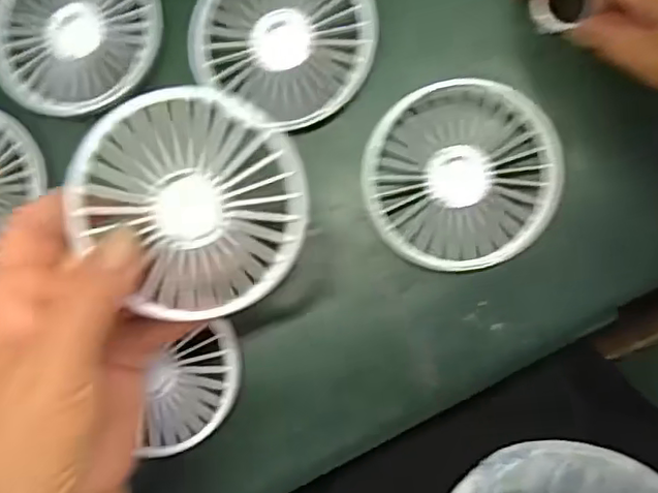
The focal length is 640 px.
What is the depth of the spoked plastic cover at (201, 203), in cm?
24.0
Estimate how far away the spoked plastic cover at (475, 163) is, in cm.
30.3
